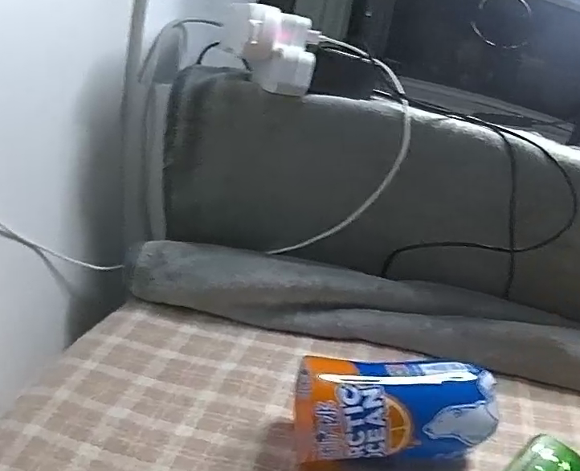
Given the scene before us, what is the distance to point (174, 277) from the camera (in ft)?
1.406

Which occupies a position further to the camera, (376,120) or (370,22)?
(370,22)

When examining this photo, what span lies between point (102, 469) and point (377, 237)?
0.983ft

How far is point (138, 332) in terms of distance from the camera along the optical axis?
404 millimetres

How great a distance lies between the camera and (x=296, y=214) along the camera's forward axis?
0.457 m

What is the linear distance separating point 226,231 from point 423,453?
11.33 inches

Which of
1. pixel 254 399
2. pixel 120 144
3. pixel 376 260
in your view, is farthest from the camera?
pixel 120 144

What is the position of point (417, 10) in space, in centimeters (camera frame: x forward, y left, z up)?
(110.0, -28.4, 56.4)

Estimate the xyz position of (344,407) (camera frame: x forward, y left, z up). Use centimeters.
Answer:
(26.1, -2.9, -9.5)

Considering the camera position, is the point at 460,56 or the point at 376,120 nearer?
the point at 376,120

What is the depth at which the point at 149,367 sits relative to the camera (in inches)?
14.21

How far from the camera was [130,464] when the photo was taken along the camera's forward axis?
0.267 m

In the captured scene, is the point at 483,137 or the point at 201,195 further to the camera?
the point at 201,195

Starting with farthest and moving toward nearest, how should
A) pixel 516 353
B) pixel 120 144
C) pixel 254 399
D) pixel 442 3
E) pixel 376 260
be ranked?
pixel 442 3 > pixel 120 144 > pixel 376 260 > pixel 516 353 > pixel 254 399

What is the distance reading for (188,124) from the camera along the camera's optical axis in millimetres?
454

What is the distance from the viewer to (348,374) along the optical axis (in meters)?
0.275

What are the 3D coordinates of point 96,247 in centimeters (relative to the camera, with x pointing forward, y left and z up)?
(48.0, 19.7, -0.5)

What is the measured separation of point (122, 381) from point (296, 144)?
0.245 metres

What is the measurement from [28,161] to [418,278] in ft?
1.168

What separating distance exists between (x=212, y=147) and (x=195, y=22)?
0.197 m

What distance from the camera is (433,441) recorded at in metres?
0.268

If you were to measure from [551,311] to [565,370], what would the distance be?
6.1cm

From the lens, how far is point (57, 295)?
0.425 metres
